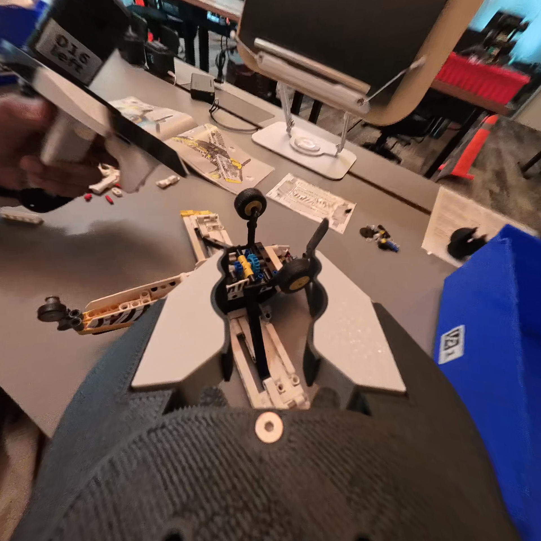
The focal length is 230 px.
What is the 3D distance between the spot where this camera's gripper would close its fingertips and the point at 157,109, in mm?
488

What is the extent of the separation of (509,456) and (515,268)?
0.813 ft

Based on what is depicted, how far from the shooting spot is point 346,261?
13.01 inches

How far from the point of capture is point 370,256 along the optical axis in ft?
1.139

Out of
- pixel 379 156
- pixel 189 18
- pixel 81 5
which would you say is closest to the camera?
pixel 81 5

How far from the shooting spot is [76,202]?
29.5cm

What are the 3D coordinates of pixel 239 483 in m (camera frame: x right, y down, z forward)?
(-0.006, 0.039, 0.042)

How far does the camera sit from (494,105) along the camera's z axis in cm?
112.9

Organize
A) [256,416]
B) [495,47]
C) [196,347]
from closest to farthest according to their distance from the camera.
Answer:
[256,416]
[196,347]
[495,47]

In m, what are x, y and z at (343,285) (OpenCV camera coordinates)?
(0.032, 0.007, 0.100)

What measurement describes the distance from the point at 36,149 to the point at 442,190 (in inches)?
27.83

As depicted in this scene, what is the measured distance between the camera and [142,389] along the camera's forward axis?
61mm

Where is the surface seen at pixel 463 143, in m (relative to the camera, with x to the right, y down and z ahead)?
(1.437, -0.945, 1.686)

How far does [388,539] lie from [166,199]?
0.372 m

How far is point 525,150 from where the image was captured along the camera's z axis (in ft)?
12.004

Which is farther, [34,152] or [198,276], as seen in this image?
[34,152]

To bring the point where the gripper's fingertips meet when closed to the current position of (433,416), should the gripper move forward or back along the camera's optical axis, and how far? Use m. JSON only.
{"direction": "back", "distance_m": 0.097}

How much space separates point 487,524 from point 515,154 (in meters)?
5.310

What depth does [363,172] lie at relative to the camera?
1.692 feet

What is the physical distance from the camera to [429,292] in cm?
32.6

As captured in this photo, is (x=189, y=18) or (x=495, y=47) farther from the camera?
(x=189, y=18)

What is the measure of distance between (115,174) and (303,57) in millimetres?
344

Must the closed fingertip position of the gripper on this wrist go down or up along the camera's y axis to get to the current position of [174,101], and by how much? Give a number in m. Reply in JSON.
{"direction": "up", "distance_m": 0.389}

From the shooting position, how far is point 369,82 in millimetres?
344

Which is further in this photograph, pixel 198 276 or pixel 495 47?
pixel 495 47

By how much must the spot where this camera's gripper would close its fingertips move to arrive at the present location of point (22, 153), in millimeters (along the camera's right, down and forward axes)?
(-220, -89, 49)

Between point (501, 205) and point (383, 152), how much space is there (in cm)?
134.0
